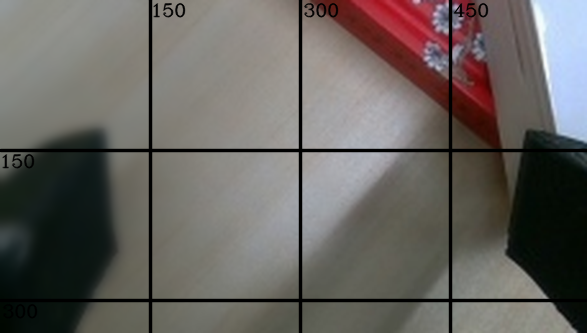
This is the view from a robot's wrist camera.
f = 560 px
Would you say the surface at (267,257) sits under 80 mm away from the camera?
nope
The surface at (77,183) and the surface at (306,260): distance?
53 mm
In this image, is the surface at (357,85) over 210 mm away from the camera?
nope
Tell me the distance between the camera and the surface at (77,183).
76 mm
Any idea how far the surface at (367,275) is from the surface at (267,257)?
21 mm
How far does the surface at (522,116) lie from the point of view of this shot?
109 mm
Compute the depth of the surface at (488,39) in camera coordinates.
115 mm
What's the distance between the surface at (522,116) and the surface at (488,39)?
18 mm
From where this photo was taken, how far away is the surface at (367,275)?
117 mm
